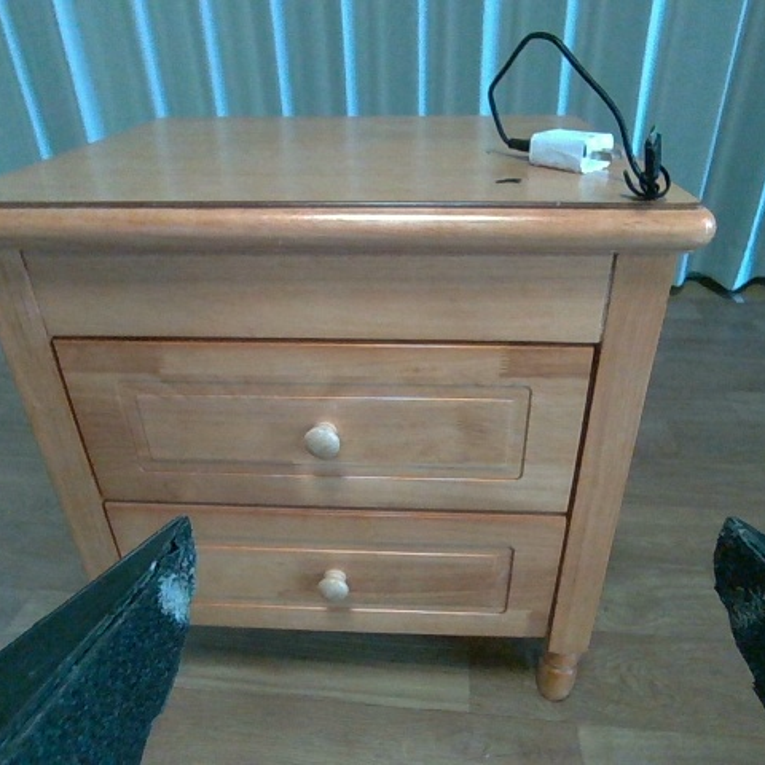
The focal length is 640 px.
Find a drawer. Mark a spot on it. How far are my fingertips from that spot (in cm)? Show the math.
Where the fingertips would meet: pixel (441, 533), depth: about 10.0 cm
Drawer: pixel (431, 426), depth: about 45.4 cm
Forward = object depth - fingertip depth = 45.4 - 10.0 = 35.4 cm
Right of the fingertips: about 2.0 cm
Down from the fingertips: about 0.3 cm
Total distance = sqrt(forward^2 + right^2 + down^2) = sqrt(35.4^2 + 2.0^2 + 0.3^2) = 35.5 cm
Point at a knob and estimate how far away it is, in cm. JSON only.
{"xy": [321, 439], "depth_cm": 44.3}
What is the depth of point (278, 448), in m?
0.472
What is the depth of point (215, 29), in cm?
127.6
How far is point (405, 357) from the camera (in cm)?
42.6
